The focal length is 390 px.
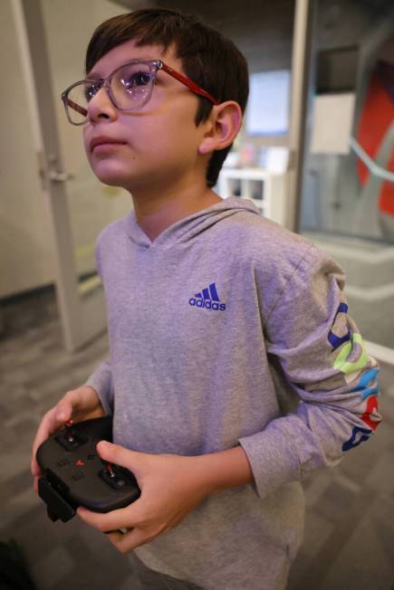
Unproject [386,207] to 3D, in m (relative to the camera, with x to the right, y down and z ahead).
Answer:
(1.40, -0.64, 2.89)

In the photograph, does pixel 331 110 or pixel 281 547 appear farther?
pixel 331 110

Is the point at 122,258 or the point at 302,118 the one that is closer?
the point at 122,258

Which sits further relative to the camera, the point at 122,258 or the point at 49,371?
the point at 49,371

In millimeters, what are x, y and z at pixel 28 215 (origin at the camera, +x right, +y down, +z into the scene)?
(-1178, -554, 2740)

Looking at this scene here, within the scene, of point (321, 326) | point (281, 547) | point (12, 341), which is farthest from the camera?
point (12, 341)

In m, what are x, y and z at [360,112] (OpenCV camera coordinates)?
(1.14, -1.27, 2.73)

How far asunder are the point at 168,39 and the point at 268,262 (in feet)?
0.99

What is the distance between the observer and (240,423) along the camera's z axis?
52 cm

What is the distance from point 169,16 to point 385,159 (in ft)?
8.74

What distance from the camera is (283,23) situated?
263cm

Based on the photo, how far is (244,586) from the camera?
0.58 metres

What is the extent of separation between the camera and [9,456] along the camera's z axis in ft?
4.83

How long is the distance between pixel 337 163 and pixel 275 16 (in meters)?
1.11

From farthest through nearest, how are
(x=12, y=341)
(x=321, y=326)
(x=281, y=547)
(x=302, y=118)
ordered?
1. (x=12, y=341)
2. (x=302, y=118)
3. (x=281, y=547)
4. (x=321, y=326)

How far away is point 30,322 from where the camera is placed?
260 centimetres

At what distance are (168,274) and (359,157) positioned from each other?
9.32 ft

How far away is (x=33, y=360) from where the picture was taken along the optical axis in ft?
6.98

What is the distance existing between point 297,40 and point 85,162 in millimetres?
1195

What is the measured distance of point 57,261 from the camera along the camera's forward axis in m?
2.03

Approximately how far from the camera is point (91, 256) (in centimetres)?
231

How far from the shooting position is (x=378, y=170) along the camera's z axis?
281cm

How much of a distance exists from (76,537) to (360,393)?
1081 millimetres
